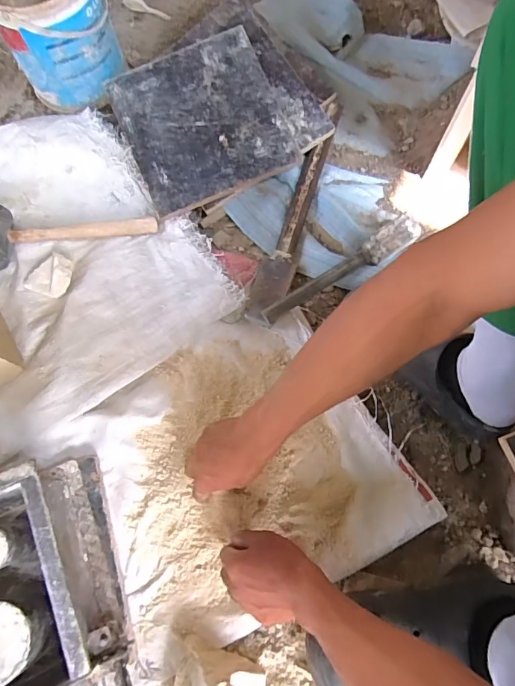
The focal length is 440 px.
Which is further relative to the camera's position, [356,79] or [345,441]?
[356,79]

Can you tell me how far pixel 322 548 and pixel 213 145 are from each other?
59.9 cm

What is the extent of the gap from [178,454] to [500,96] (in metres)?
0.524

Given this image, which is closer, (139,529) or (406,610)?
(406,610)

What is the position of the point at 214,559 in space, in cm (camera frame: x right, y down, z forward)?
(-5.4, 27.2, 56.3)

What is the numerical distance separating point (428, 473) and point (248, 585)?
28.6 cm

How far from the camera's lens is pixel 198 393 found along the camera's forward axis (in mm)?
634

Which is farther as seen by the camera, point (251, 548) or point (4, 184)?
point (4, 184)

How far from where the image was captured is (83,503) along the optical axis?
57.2 centimetres

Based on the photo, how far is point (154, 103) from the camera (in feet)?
2.239

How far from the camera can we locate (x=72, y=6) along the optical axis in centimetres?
60.7

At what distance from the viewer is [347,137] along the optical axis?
0.741m

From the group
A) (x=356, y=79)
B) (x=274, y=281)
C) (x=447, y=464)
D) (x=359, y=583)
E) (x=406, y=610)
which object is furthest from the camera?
(x=356, y=79)

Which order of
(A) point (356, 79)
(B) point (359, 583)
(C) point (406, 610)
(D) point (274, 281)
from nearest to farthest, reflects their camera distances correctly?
(C) point (406, 610) → (B) point (359, 583) → (D) point (274, 281) → (A) point (356, 79)

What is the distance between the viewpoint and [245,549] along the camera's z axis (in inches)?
19.44

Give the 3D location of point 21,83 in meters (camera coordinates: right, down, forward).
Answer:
(-0.424, -0.465, 0.787)

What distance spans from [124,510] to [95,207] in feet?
1.529

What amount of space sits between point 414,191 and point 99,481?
2.091 feet

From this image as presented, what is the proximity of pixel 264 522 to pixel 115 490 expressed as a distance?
7.92 inches

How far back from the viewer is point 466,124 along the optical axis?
0.592 meters

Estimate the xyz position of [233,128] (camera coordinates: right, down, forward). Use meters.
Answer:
(-0.038, -0.338, 0.684)

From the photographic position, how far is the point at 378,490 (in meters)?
0.578

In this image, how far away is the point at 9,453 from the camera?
0.594 m
